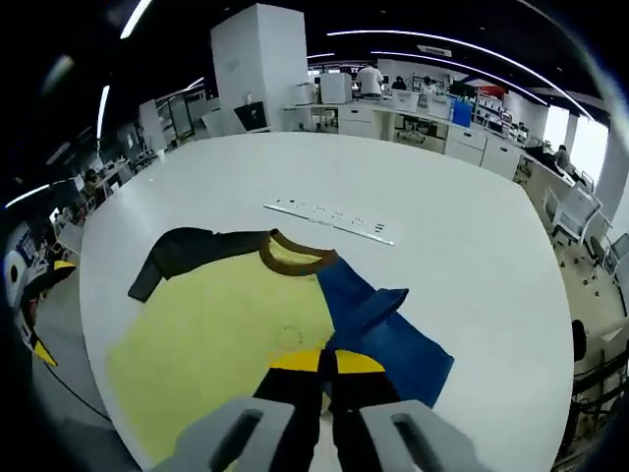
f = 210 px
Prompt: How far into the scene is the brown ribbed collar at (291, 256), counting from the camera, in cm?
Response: Approximately 33.0 cm

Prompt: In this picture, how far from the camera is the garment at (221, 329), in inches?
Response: Approximately 9.6 in

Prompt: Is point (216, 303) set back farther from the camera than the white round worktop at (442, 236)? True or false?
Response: False

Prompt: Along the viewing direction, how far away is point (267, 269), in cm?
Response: Approximately 31.2 cm

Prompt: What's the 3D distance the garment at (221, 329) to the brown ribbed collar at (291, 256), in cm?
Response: Approximately 15.8 cm

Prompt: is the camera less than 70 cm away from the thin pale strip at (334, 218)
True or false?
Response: True

